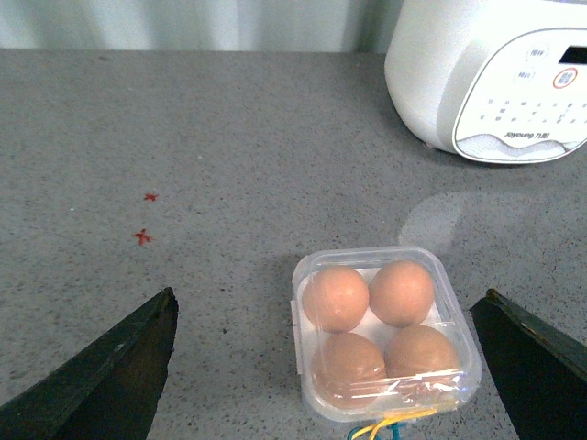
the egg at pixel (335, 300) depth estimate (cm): 21.9
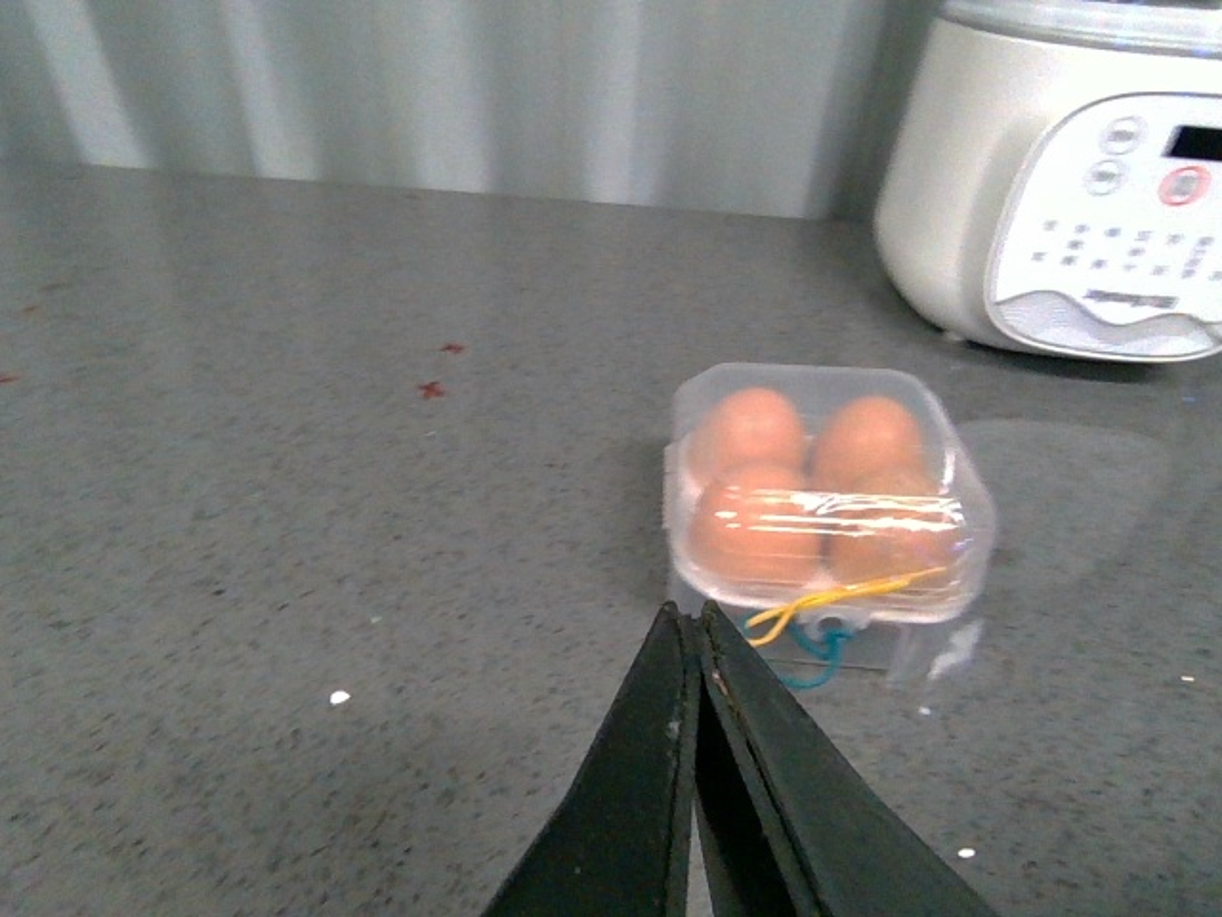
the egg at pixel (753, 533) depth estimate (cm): 23.0
